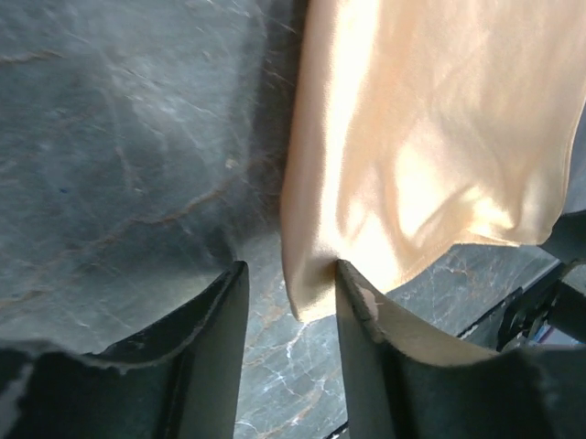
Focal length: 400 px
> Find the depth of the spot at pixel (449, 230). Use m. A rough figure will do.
0.22m
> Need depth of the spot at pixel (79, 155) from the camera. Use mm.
105mm
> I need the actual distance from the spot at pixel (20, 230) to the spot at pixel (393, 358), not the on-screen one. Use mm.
98mm
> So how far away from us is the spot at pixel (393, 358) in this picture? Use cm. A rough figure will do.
6cm
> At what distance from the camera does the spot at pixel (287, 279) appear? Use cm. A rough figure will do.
15cm
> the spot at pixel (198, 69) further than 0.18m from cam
No
